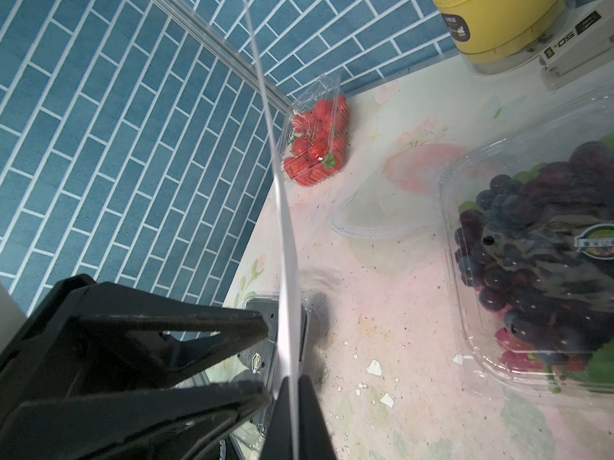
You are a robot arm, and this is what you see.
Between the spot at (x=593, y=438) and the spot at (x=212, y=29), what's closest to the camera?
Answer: the spot at (x=593, y=438)
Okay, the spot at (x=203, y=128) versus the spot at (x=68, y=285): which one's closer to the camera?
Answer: the spot at (x=68, y=285)
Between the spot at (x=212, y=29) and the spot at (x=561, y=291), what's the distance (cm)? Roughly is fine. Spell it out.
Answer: seventy-eight centimetres
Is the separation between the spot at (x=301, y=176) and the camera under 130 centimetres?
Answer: yep
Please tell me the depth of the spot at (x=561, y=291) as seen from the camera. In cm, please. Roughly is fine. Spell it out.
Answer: nineteen centimetres
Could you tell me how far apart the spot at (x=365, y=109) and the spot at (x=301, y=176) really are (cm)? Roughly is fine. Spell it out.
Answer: eighteen centimetres
